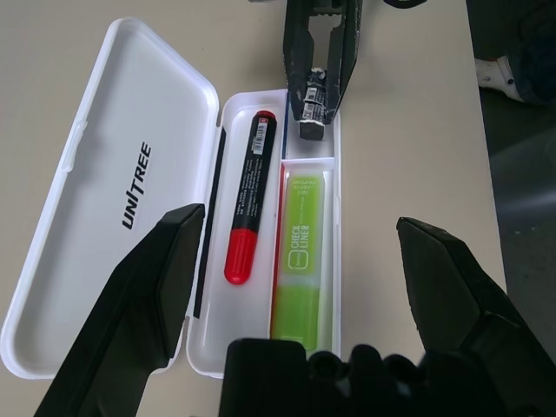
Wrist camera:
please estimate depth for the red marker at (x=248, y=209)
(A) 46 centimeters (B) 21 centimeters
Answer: B
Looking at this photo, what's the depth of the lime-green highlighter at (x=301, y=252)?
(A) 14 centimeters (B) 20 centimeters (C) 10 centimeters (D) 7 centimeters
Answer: B
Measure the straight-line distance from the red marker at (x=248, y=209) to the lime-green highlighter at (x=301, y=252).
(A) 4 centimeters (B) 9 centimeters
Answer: A
